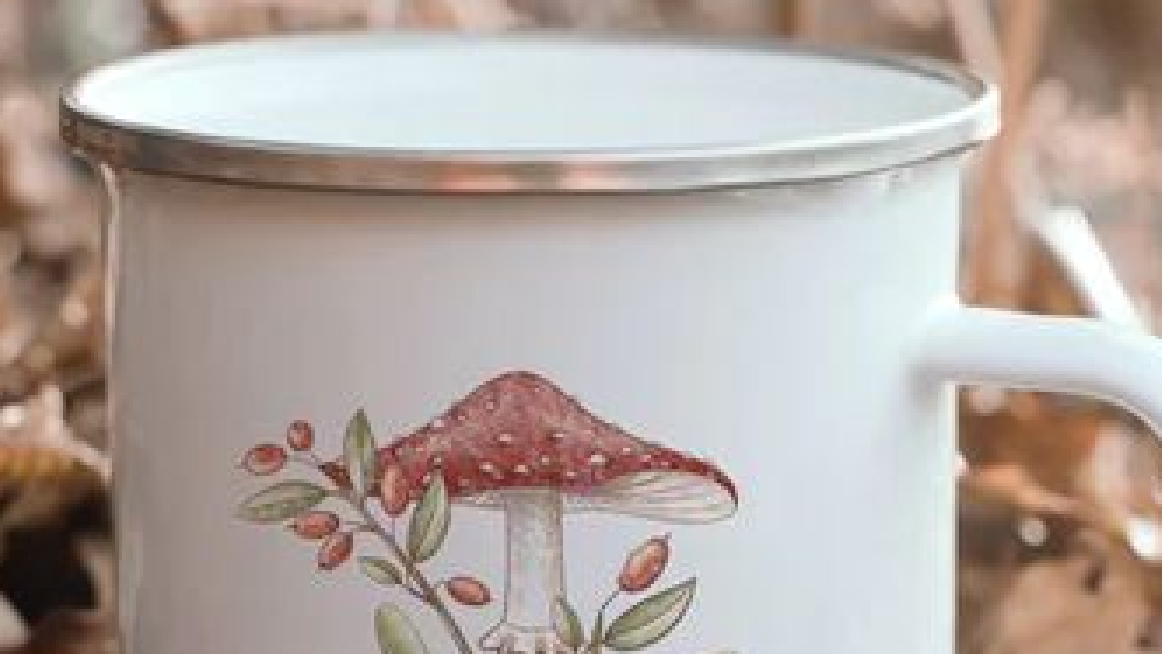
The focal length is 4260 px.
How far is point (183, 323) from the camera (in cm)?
40.4
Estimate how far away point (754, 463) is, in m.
0.399
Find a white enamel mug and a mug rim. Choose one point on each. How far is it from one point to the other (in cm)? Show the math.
White enamel mug: pixel (568, 498), depth ≈ 39.4 cm
Mug rim: pixel (523, 169), depth ≈ 38.3 cm
Gap in the image plane ≈ 3.0 cm
Depth gap = 39.4 - 38.3 = 1.1 cm
Total distance = √(gap in the image plane² + depth gap²) = √(3.0² + 1.1²) = 3.2 cm
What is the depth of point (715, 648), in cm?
40.2
